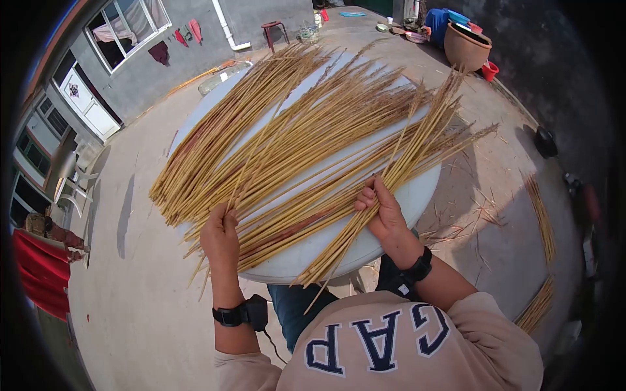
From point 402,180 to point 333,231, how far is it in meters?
0.175

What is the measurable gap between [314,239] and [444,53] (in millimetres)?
3350

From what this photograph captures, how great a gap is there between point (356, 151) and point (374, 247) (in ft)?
0.727

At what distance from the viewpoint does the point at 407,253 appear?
1.052 ft

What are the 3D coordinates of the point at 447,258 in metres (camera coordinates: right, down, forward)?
(0.791, 0.386, 0.953)

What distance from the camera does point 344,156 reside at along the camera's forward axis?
45.2 cm

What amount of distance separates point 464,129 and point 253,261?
0.670m

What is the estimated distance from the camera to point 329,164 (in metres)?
0.448

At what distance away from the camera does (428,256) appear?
31.2cm

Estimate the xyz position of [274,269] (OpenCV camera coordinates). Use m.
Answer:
(-0.082, 0.158, 0.388)

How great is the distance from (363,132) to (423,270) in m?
0.338

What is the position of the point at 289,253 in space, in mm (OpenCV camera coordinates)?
(-50, 123, 391)

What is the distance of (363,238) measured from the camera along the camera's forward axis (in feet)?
1.246

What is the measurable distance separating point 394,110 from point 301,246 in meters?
0.424

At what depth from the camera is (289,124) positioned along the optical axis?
51.8cm

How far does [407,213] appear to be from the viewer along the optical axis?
386mm

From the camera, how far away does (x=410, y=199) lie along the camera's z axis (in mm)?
394

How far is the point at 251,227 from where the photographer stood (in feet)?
1.351
